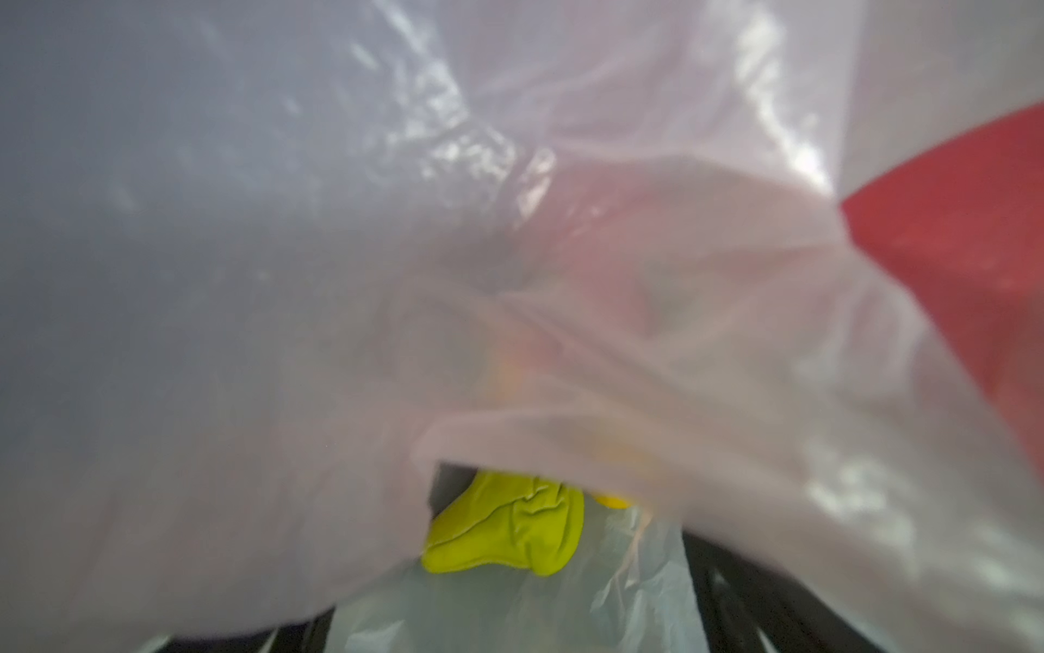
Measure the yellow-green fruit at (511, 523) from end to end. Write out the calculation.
Actual size ≈ 7.9 cm
Opposite edges: (433, 521), (583, 526)
Size in pixels = √((583 − 433)² + (526 − 521)²) = 150 px
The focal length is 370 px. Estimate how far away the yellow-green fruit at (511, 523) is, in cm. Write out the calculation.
Distance = focal length × actual size / size in pixels = 370 × 7.9 / 150 = 19.5 cm
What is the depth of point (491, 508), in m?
0.185
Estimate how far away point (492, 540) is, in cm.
18.2
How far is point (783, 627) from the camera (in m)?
0.062
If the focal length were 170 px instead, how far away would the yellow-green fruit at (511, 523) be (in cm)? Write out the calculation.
Distance = focal length × actual size / size in pixels = 170 × 7.9 / 150 = 9.0 cm
